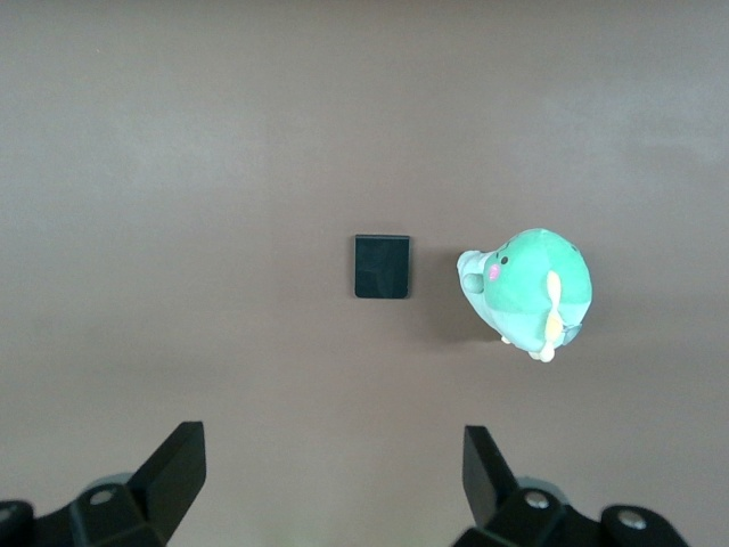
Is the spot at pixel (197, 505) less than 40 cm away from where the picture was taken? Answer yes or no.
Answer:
no
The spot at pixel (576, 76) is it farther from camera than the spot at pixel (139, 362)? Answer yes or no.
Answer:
no
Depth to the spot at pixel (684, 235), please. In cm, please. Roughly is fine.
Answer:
57 cm
